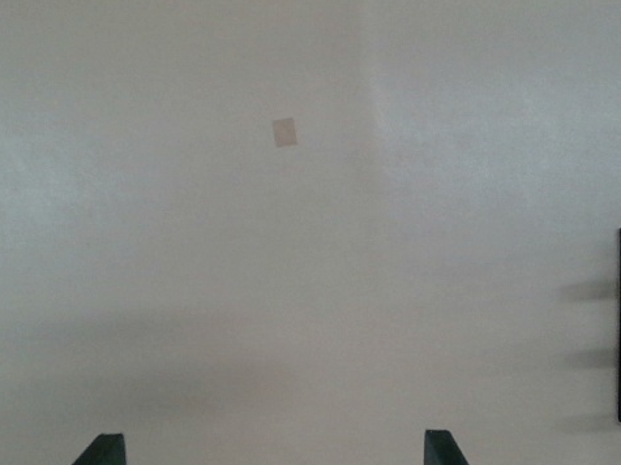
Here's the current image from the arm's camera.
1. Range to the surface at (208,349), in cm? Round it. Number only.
56
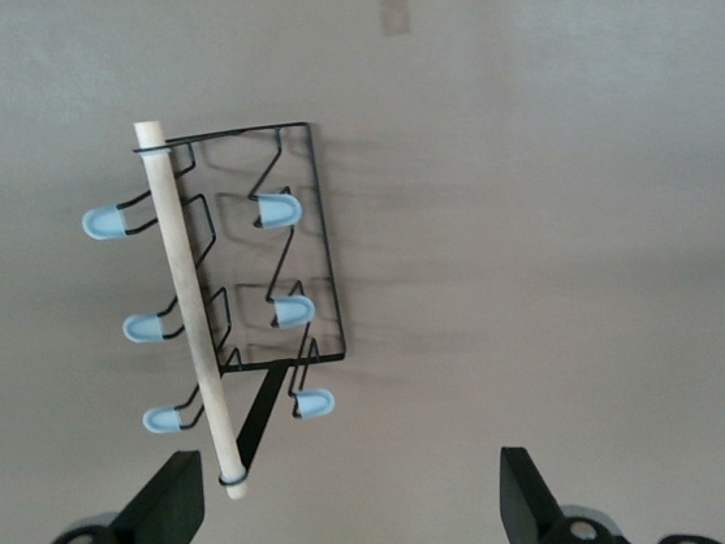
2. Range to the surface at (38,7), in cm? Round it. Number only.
41
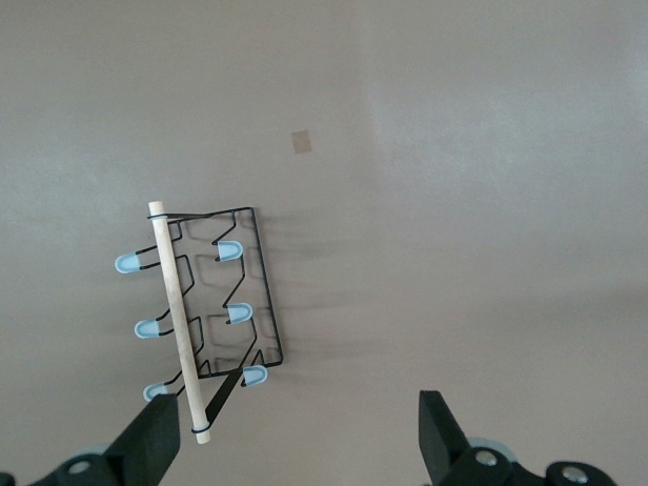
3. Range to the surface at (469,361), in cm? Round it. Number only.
58
